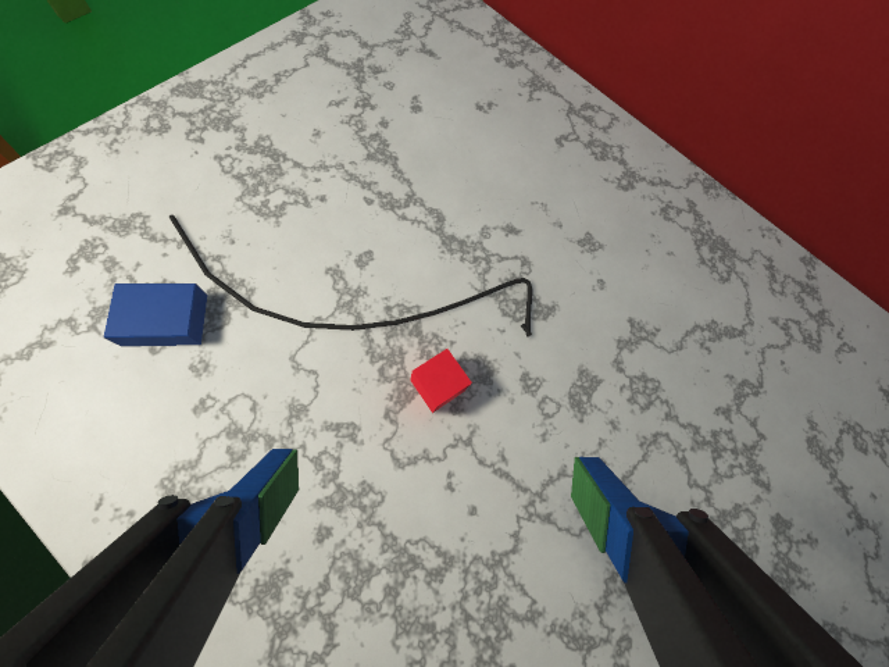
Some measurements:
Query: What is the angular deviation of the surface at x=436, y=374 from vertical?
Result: 90 degrees
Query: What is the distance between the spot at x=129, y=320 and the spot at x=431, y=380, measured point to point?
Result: 21.5 cm
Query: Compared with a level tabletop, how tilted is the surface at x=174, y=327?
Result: 0 degrees
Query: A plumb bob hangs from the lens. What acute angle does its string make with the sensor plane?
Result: 70 degrees
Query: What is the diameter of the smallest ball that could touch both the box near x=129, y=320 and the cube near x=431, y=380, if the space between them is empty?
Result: 15.9 cm
